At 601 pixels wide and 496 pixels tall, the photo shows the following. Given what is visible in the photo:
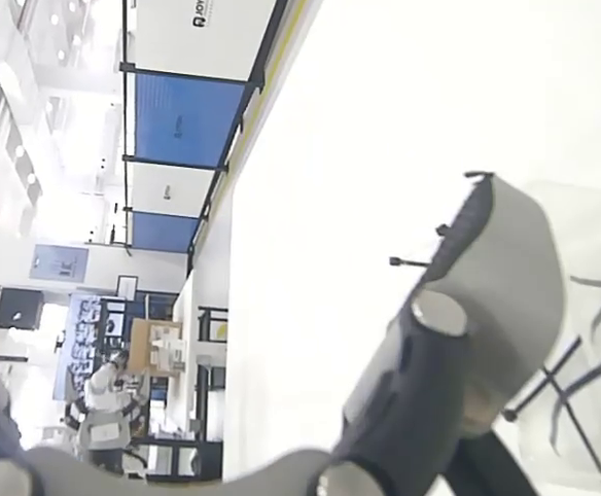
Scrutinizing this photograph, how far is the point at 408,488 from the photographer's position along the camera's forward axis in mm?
71

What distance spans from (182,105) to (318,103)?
312.9 cm

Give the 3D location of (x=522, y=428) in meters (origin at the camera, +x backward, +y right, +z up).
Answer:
(-0.238, 0.092, -0.074)

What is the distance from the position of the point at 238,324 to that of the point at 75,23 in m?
4.975

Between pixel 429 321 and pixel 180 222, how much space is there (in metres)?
4.630

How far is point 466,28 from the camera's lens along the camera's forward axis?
28.2cm

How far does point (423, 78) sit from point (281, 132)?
35.5cm

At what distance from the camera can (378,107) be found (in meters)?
0.390

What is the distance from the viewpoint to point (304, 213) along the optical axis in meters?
0.557

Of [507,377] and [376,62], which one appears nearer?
[507,377]

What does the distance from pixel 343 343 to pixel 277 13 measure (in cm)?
276.9

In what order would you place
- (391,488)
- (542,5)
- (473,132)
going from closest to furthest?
1. (391,488)
2. (542,5)
3. (473,132)

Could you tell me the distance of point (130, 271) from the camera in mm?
4379

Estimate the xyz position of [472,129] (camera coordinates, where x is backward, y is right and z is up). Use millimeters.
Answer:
(-274, 94, 70)

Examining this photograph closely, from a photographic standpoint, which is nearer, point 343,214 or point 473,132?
point 473,132

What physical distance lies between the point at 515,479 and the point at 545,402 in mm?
147

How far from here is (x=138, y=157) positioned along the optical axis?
12.637ft

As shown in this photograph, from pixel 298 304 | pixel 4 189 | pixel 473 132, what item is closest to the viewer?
pixel 473 132

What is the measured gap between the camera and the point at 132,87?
3.146 metres

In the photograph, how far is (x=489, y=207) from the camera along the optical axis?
0.097 m

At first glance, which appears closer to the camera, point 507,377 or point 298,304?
point 507,377

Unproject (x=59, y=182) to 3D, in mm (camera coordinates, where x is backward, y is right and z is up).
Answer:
(-4825, -2790, 749)

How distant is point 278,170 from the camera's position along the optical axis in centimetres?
66.4
